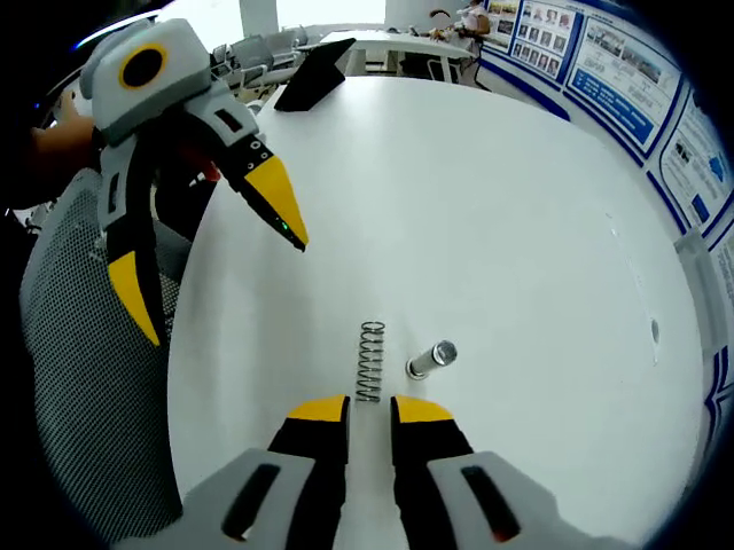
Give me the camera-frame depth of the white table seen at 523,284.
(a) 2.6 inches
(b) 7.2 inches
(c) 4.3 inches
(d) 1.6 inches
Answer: b
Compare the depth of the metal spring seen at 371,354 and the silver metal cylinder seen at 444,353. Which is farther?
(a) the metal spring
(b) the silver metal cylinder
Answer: a
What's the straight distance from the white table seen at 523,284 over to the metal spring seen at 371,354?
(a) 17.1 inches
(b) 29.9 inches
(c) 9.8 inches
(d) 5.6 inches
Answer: d
